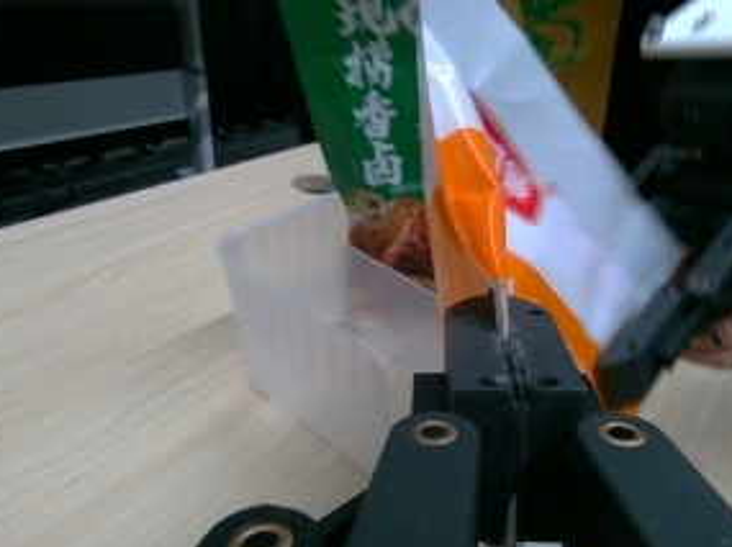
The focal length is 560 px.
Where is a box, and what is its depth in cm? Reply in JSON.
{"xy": [355, 363], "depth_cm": 23.6}
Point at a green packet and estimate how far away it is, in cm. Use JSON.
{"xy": [350, 34], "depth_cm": 26.9}
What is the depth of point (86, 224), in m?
0.441
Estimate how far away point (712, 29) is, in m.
0.187
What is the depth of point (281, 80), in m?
2.545
